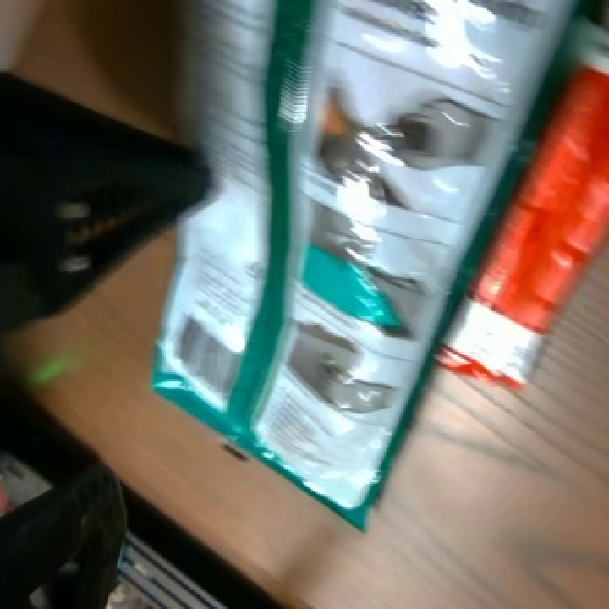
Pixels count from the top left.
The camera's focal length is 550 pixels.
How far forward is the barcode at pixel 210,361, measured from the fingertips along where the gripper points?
0.163 m
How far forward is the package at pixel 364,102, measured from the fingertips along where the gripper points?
0.129 m
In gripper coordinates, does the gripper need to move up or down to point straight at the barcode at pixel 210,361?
Down
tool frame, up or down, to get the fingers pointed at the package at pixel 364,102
Up
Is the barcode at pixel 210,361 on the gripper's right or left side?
Left
